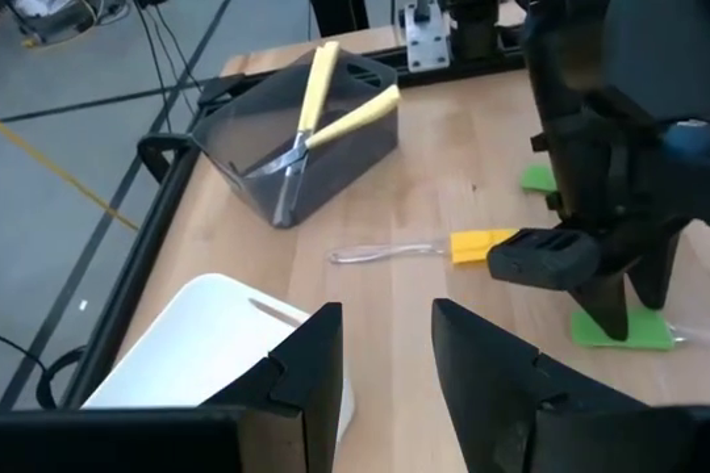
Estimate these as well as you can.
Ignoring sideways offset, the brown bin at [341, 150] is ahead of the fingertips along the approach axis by 34.8 cm.
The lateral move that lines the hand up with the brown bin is 1.4 cm left.
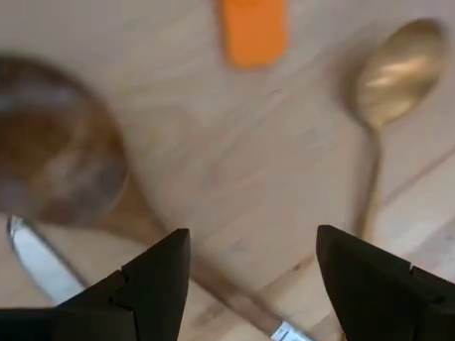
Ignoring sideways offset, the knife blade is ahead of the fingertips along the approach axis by 2.1 cm.
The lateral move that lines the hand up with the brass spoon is 7.7 cm right.
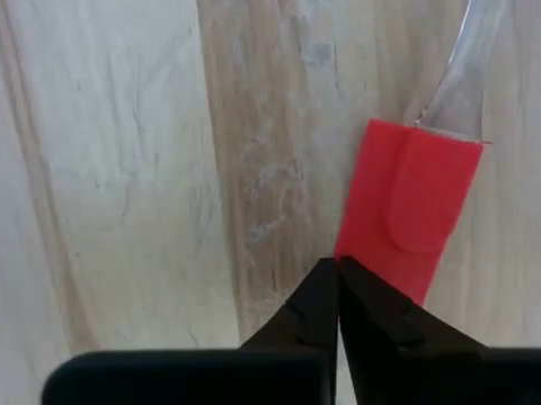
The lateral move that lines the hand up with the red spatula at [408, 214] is 2.0 cm right.
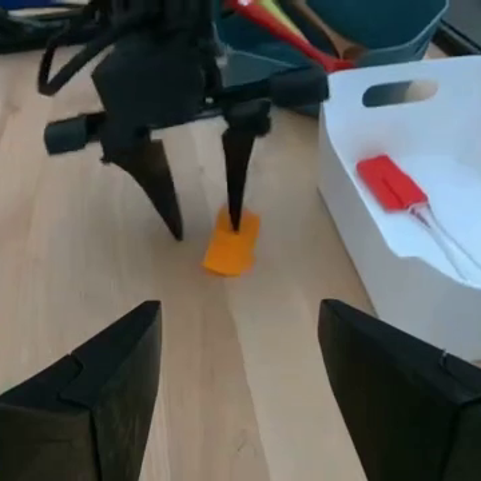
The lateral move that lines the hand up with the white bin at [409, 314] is 9.5 cm right.
